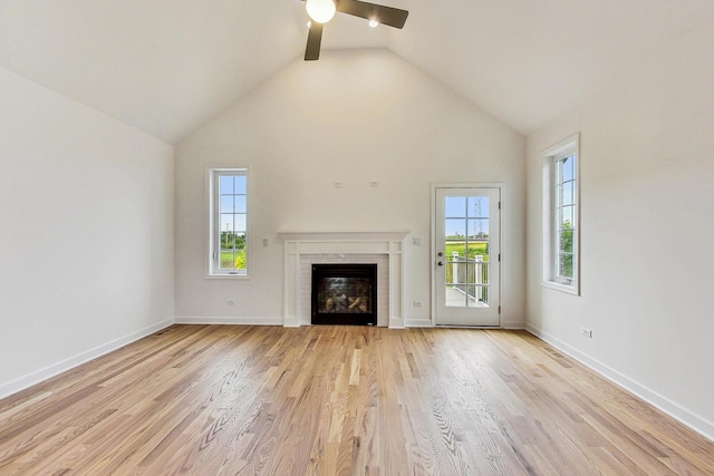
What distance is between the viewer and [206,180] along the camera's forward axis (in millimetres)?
4703

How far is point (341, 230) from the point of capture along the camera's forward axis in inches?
181

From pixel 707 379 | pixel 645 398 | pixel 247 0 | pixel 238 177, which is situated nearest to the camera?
pixel 707 379

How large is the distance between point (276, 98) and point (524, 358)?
15.4ft

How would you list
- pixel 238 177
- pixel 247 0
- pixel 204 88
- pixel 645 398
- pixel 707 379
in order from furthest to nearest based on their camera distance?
pixel 238 177, pixel 204 88, pixel 247 0, pixel 645 398, pixel 707 379

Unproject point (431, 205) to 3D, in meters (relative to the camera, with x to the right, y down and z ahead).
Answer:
(1.08, -0.47, 4.59)

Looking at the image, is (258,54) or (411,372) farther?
(258,54)

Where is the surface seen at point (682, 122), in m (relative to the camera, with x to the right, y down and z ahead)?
(2.30, -0.82, 2.23)

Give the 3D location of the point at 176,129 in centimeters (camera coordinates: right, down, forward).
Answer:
(-254, -152, 444)

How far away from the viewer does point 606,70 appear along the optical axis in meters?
2.80

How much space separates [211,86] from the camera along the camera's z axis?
4.07 m

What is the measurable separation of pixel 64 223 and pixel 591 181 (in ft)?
17.0

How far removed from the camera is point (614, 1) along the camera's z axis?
228 centimetres

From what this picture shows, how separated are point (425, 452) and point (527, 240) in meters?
3.52

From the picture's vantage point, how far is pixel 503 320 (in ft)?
14.9

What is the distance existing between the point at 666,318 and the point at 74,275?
5.19 meters

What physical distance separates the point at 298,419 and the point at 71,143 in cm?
338

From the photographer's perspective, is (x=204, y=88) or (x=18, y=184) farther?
(x=204, y=88)

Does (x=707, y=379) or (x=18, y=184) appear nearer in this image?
(x=707, y=379)

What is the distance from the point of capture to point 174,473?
5.57ft

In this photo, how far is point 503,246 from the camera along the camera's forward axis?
4523 millimetres

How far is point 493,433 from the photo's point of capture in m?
2.07

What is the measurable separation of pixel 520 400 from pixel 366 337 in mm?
1984
